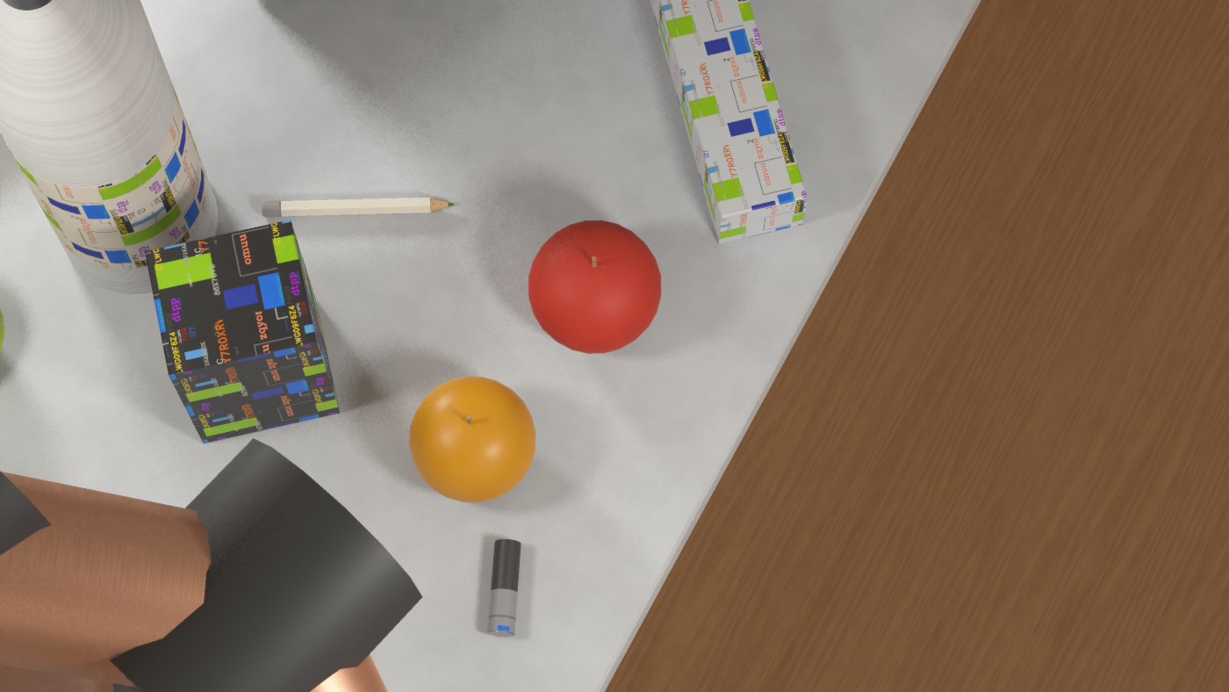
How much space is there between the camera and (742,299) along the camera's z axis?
57.72 inches

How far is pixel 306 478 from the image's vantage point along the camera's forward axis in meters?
1.051

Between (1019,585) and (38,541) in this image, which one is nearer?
(38,541)

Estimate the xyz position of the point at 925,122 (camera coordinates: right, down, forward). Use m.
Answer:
(0.286, -0.205, 2.435)

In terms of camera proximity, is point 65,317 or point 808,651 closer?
point 65,317

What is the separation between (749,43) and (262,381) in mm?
333

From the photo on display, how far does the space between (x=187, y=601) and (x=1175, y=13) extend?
164.6 cm

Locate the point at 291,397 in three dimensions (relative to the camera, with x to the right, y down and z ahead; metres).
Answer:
(-0.171, 0.027, 1.401)

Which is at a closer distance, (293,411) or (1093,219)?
(293,411)

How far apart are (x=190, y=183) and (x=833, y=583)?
102.9 cm

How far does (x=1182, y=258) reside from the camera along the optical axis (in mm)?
2391

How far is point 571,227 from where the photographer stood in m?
1.422

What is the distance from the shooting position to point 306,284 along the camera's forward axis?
1373 millimetres

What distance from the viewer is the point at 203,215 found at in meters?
1.441

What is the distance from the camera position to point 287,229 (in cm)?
135.0

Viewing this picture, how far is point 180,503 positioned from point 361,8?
1.009ft

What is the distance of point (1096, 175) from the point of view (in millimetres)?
2418
